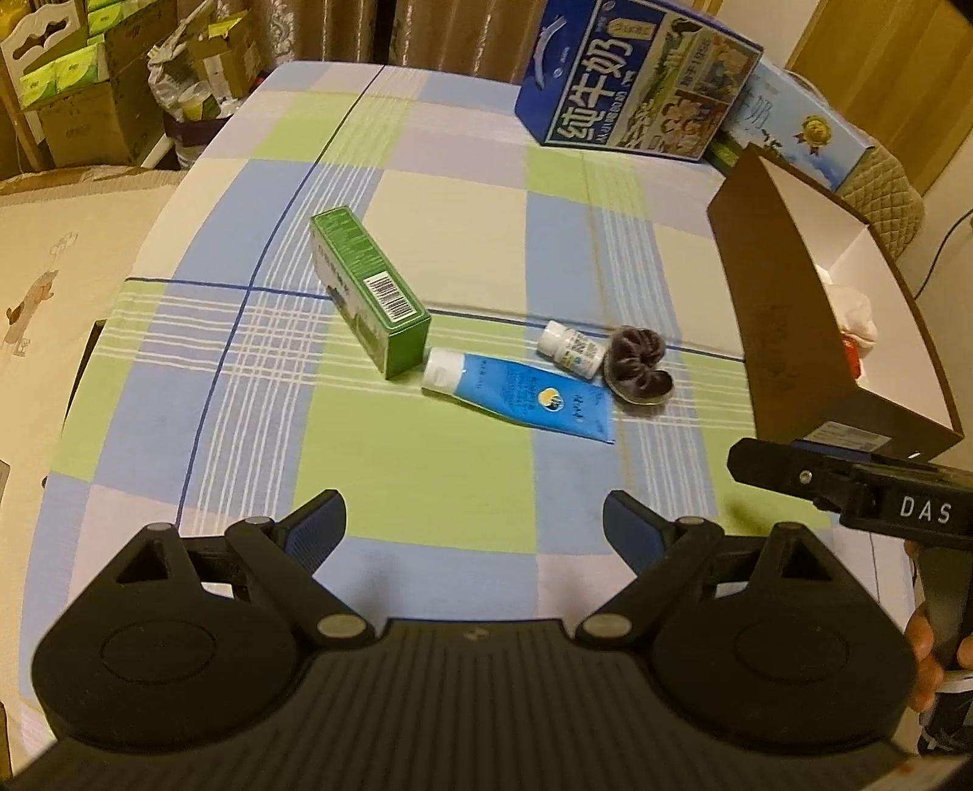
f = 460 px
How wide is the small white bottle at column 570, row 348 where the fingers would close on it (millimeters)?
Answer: Roughly 30 mm.
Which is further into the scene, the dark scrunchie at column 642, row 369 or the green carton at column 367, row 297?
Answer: The dark scrunchie.
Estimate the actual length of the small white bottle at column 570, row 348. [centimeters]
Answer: Roughly 4.9 cm.
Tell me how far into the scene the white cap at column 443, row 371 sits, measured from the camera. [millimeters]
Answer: Roughly 287 mm.
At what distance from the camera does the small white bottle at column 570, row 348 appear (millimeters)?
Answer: Roughly 324 mm.
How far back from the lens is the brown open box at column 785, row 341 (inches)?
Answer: Roughly 12.9 in.
